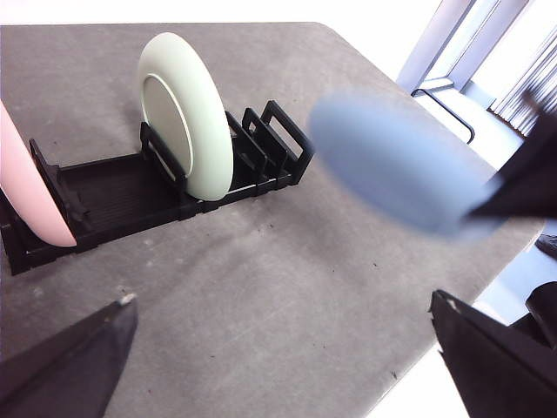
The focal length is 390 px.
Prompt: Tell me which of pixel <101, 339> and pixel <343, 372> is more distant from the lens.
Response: Pixel <343, 372> is farther.

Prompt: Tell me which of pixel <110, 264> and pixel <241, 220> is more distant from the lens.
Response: Pixel <241, 220> is farther.

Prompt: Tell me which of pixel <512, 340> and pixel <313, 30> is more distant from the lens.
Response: Pixel <313, 30> is farther.

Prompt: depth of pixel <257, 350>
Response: That's 43.5 cm.

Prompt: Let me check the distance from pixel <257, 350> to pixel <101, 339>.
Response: approx 35.5 cm

